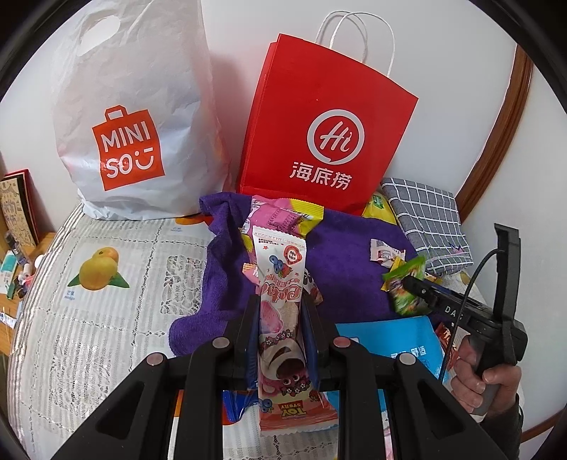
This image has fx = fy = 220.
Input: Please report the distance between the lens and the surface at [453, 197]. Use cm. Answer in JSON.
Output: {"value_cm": 50.2}
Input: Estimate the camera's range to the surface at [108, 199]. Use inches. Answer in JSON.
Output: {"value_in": 8.6}
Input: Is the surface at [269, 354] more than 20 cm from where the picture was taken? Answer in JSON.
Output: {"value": false}
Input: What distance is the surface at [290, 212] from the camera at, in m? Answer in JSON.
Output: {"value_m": 0.240}
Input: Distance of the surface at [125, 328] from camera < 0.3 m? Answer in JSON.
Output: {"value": true}
